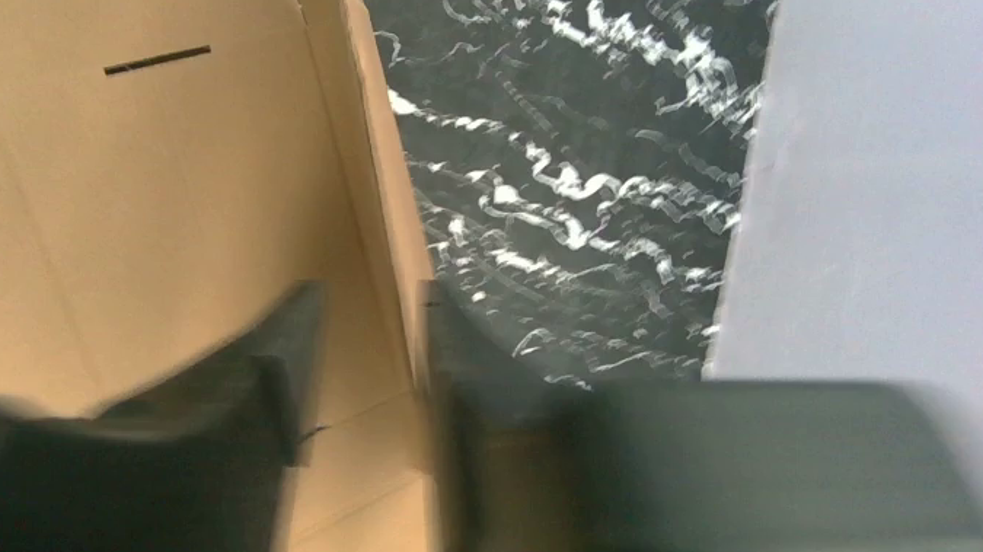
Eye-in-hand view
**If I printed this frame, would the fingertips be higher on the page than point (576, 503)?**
yes

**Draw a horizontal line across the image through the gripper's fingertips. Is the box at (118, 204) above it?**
yes

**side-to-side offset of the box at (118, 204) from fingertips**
left: 155mm

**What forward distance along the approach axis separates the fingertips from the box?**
163mm

